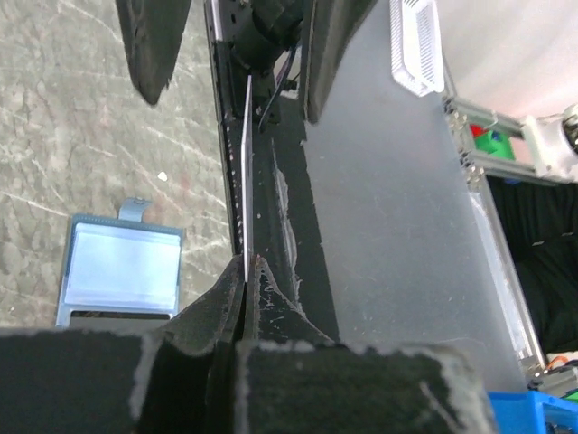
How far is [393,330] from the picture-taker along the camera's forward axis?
1.727 ft

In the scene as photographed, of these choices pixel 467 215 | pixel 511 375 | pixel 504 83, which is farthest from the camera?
pixel 504 83

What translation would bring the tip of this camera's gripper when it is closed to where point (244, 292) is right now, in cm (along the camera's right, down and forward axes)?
(0.3, 0.2, -4.5)

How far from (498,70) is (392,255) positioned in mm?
1565

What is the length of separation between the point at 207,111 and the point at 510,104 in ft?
7.099

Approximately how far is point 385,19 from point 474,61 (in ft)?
3.403

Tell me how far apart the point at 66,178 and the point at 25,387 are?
0.380 m

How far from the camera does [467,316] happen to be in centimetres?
62.8

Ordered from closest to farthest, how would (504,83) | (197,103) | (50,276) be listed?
(50,276)
(197,103)
(504,83)

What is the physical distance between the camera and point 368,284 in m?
0.527

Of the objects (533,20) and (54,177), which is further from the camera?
(533,20)

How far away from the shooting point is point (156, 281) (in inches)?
14.26

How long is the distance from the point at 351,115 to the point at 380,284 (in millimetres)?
270

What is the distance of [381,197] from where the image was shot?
23.71 inches

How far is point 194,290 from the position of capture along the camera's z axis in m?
0.392

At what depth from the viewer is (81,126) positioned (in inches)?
14.93

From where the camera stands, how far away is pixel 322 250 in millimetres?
501

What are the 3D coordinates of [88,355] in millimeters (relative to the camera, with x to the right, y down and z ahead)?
(-17, 12, 32)

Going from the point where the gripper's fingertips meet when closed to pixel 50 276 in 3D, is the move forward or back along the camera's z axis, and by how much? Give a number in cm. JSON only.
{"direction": "forward", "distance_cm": 17.4}

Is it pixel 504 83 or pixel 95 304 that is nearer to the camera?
pixel 95 304

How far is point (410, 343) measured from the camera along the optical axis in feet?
1.759

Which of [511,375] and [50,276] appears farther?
[511,375]

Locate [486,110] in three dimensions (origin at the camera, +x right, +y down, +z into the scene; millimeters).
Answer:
(427, -230, 867)

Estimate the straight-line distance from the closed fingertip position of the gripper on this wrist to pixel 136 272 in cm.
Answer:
24.3

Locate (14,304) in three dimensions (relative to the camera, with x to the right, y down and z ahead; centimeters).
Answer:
(-22.3, 7.1, 30.2)

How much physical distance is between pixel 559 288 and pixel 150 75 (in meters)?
1.018

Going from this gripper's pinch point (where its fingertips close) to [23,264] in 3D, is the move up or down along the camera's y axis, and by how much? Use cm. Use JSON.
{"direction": "down", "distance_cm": 2.2}
